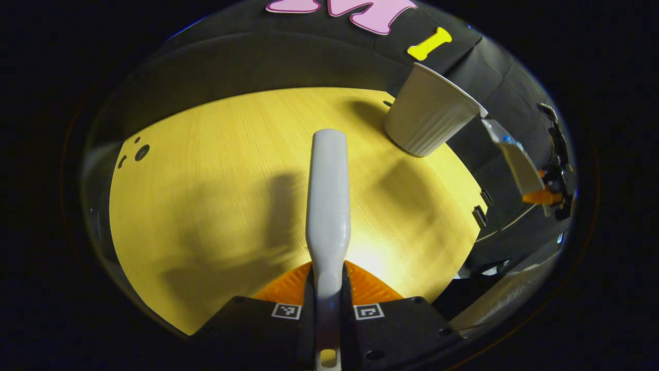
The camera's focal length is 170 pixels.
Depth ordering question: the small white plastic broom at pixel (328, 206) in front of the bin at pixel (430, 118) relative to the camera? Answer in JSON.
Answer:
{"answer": true}
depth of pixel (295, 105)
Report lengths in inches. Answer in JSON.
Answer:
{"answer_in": 13.8}
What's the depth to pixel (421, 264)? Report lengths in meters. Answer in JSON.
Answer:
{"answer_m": 0.245}
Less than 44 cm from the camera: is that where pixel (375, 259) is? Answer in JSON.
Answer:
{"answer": true}
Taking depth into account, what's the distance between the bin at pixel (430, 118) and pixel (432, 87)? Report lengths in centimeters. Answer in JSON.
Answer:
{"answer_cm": 8.0}
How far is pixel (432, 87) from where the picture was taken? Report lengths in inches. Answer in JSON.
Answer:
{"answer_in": 8.7}
